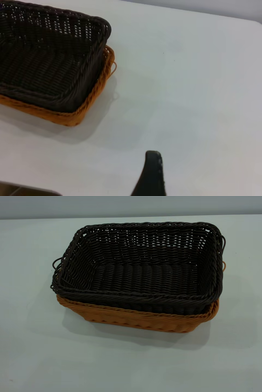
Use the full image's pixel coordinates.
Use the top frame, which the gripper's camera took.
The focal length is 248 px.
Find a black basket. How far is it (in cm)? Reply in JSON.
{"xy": [45, 61], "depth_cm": 58.5}
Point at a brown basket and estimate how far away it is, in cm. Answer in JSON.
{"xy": [86, 108], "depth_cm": 45.9}
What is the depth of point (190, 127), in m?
0.53
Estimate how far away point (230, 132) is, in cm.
53.2
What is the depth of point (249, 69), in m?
0.64
